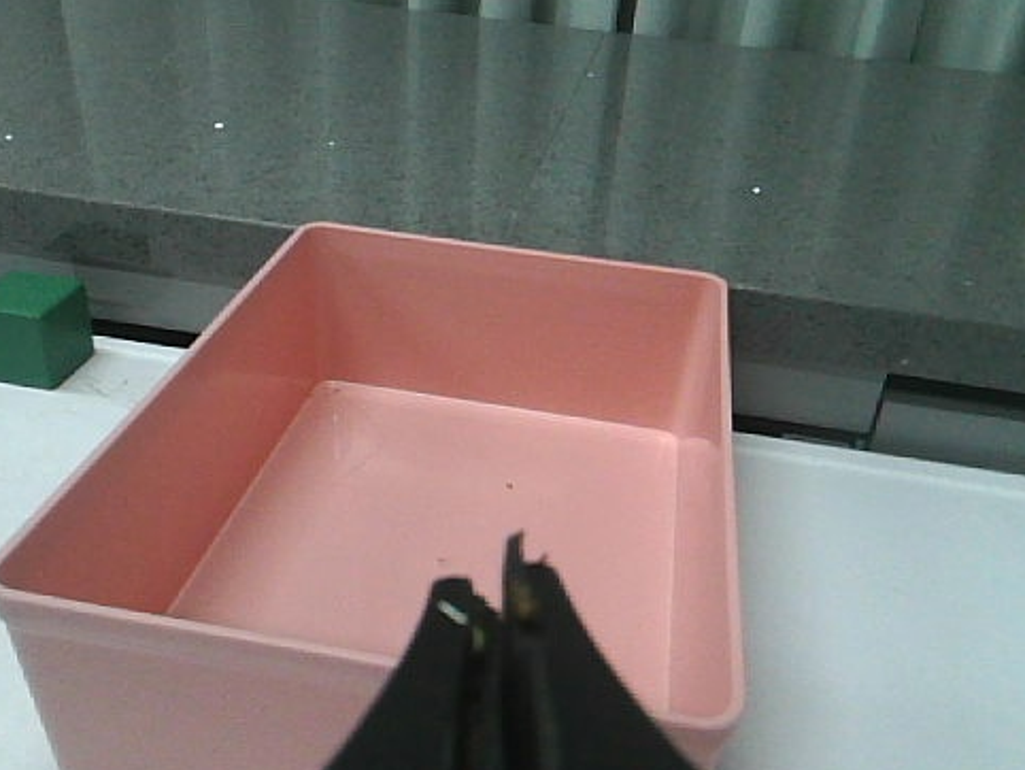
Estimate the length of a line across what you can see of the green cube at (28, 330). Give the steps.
Actual size ≈ 6.7 cm
Edges: (28, 273), (28, 386)
Size in pixels = 386 − 273 = 113 px
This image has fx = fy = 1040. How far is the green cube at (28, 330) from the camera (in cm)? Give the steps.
Distance = focal length × actual size / size in pixels = 1040 × 6.7 / 113 = 61.7 cm
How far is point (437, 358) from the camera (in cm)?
60.9
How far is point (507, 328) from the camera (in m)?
0.591
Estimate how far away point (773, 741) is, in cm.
42.1
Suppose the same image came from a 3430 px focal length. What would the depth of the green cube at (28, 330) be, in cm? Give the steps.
Distance = focal length × actual size / size in pixels = 3430 × 6.7 / 113 = 203.4 cm
